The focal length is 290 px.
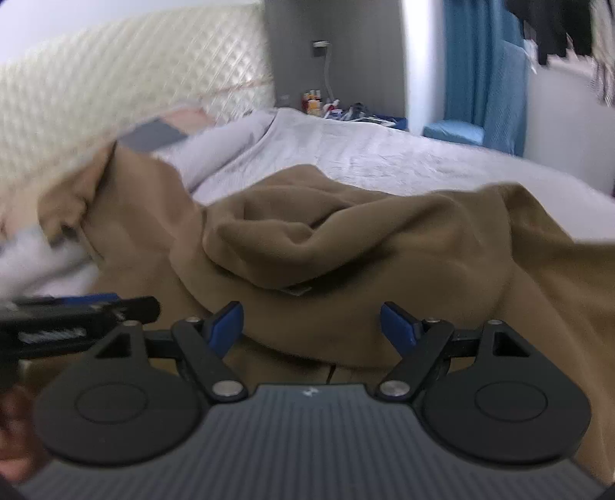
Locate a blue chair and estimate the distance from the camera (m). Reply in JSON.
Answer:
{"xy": [456, 132], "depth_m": 1.392}

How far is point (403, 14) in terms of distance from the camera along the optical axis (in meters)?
1.056

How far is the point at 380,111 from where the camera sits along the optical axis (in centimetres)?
143.8

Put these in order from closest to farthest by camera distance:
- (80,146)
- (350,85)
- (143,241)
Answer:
(143,241), (80,146), (350,85)

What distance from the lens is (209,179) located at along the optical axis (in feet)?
1.991

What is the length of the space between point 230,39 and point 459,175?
1051 millimetres

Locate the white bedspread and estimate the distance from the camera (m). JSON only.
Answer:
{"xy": [384, 153], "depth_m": 0.611}

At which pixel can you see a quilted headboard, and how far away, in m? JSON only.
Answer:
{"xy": [115, 100], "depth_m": 0.664}

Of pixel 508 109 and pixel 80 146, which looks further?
pixel 508 109

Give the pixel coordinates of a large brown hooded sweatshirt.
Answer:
(384, 246)

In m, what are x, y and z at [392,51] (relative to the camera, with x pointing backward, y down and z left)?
(-1.211, -1.007, -0.421)

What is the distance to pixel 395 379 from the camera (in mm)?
60

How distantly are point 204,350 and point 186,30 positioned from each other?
116.0cm

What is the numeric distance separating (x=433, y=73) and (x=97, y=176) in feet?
6.568

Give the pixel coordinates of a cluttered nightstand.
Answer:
(346, 111)

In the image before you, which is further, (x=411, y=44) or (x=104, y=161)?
(x=411, y=44)

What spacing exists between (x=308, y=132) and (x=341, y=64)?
3.260 ft

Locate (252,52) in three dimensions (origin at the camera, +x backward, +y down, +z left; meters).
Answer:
(-1.051, -0.857, 0.264)

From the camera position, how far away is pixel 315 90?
57.82 inches

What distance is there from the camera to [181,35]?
76.0cm

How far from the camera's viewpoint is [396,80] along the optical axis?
4.245 feet

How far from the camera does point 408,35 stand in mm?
1147
